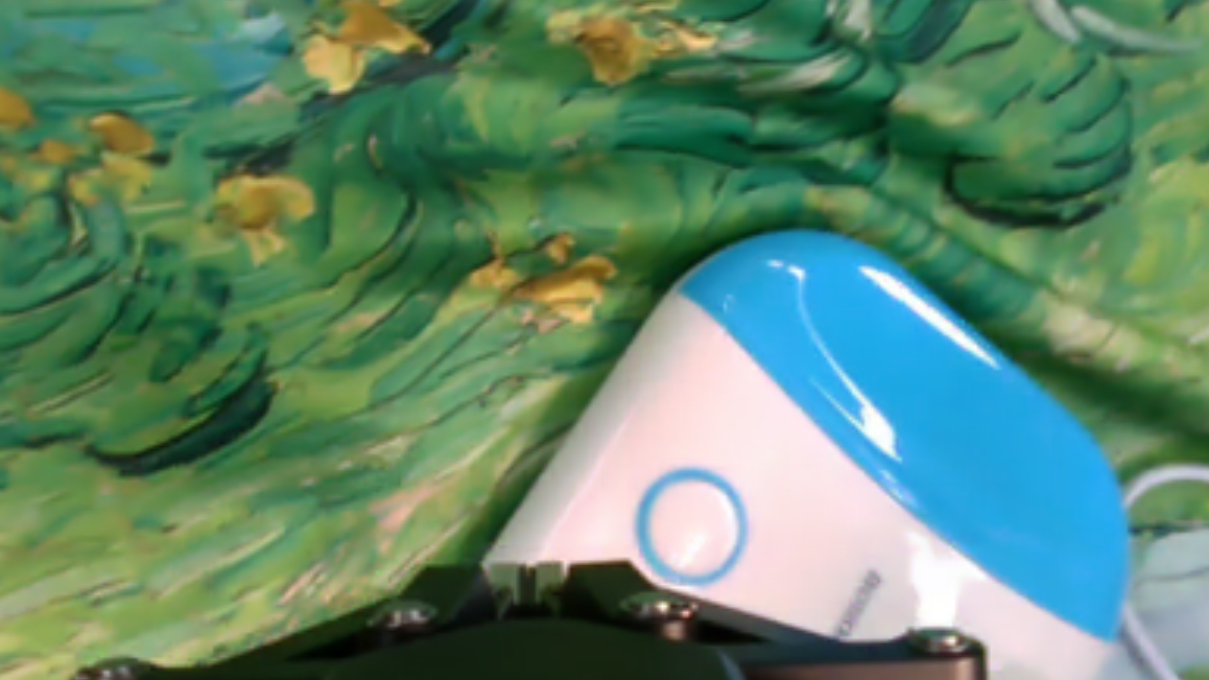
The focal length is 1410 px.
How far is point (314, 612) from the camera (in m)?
0.322
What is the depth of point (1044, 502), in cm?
36.0
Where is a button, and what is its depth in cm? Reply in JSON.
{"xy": [690, 509], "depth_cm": 32.5}
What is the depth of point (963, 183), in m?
0.379
